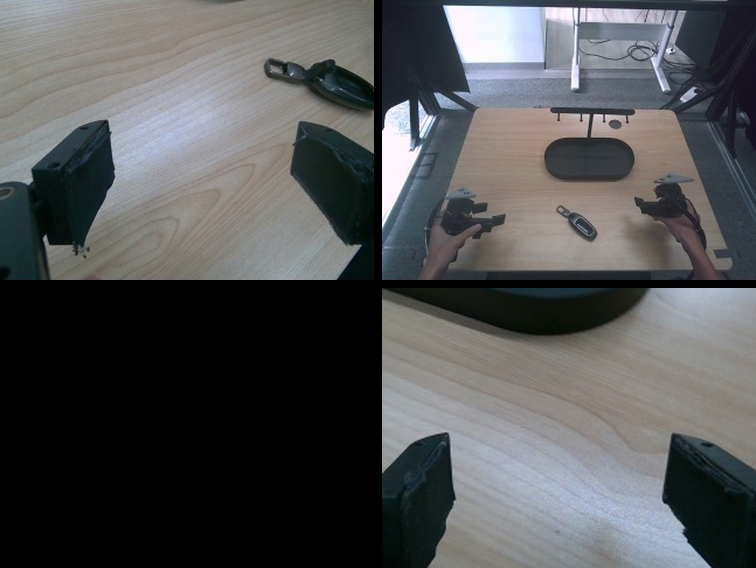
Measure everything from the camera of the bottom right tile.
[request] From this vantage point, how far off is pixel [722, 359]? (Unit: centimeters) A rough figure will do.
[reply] about 20 centimeters
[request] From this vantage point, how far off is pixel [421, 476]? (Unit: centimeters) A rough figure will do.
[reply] about 7 centimeters
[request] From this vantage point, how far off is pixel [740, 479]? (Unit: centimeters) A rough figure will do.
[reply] about 8 centimeters
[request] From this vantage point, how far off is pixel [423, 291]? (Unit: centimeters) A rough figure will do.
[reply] about 20 centimeters
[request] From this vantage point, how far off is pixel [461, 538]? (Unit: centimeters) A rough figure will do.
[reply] about 14 centimeters
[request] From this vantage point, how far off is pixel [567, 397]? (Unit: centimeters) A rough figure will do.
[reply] about 18 centimeters
